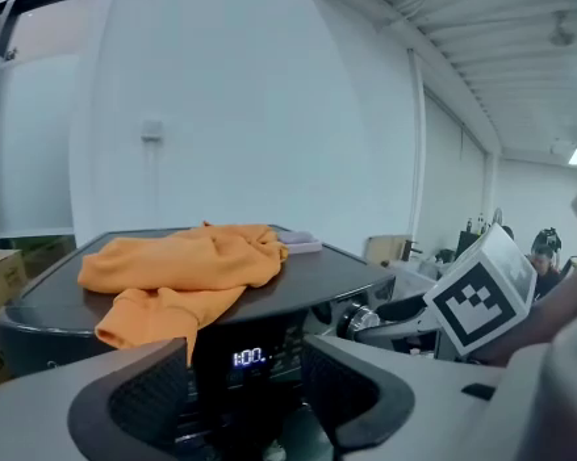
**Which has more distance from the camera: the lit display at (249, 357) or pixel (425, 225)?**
Pixel (425, 225)

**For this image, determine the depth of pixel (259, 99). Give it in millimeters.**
901 mm

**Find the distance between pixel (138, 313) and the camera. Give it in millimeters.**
136 mm

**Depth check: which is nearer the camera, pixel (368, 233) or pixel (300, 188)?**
Pixel (300, 188)

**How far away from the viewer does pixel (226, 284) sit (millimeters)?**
218 mm

